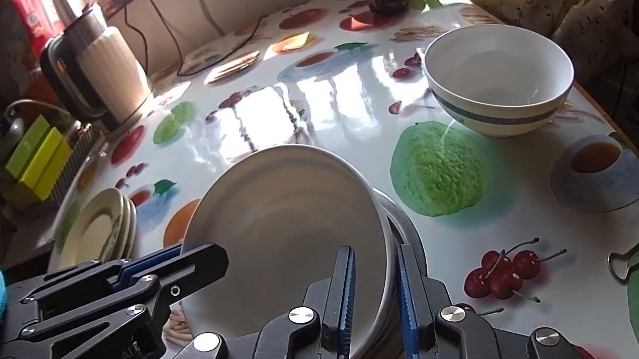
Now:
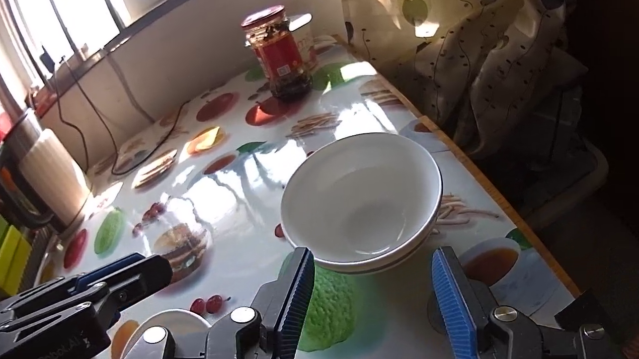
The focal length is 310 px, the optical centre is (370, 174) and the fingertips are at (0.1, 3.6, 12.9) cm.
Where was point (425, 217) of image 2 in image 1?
[557, 92]
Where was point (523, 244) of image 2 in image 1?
[623, 145]
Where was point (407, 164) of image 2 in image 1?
[534, 52]
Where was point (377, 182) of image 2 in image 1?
[503, 66]
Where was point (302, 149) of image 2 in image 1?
[408, 51]
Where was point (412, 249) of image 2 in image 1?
[543, 114]
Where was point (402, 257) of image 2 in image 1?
[535, 118]
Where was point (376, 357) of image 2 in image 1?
[507, 222]
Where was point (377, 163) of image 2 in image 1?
[502, 48]
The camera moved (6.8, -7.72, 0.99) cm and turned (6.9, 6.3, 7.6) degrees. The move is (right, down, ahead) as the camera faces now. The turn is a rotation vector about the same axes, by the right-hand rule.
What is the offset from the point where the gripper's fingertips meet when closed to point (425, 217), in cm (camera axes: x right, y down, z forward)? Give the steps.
In image 1: (557, 92)
Lens distortion: too large to triangulate
Depth by eye ≈ 19.3 cm
Right of the camera = (x − centre x) × depth / focal length = (425 − 370) × 19.3 / 310 = 3.4 cm
Down from the camera = (y − centre y) × depth / focal length = (217 − 174) × 19.3 / 310 = 2.7 cm
Offset = (right, down, depth) − fingertips = (3.4, 2.7, 19.3) − (0.1, 3.6, 12.9) = (3.3, -0.9, 6.4) cm
If I closed now, would that point be between the fingertips? no
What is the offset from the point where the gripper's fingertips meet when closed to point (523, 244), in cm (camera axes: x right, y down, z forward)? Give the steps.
In image 1: (623, 145)
Lens distortion: too large to triangulate
Depth by eye ≈ 20.4 cm
Right of the camera ≈ 11.2 cm
Down from the camera ≈ 5.2 cm
Offset = (right, down, depth) − fingertips = (11.2, 5.2, 20.4) − (0.1, 3.6, 12.9) = (11.1, 1.6, 7.5) cm
If I closed now, would that point be between the fingertips? no
